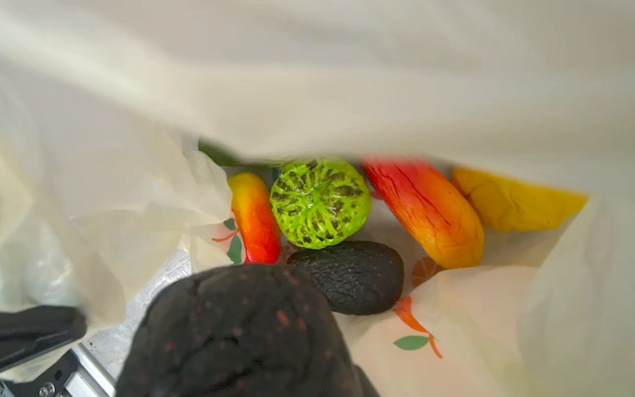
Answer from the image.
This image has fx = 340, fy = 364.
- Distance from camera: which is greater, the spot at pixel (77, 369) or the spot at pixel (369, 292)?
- The spot at pixel (77, 369).
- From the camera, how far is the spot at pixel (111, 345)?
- ~11.9 inches.
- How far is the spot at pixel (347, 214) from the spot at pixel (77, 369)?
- ~11.9 inches.
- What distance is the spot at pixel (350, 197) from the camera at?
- ~9.9 inches.
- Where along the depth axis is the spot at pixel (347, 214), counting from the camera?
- ~9.8 inches.
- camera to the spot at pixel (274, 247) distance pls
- ~10.4 inches.
